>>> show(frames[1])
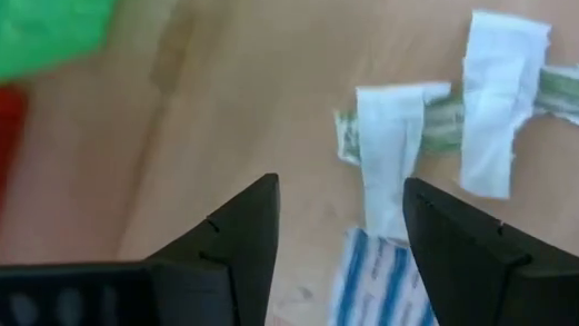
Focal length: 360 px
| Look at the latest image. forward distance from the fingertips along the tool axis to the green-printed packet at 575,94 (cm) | 1.7 |
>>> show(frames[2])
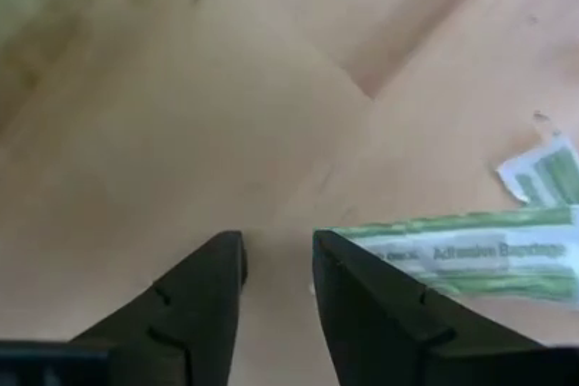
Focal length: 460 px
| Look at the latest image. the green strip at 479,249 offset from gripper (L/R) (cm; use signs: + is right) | 5.0 |
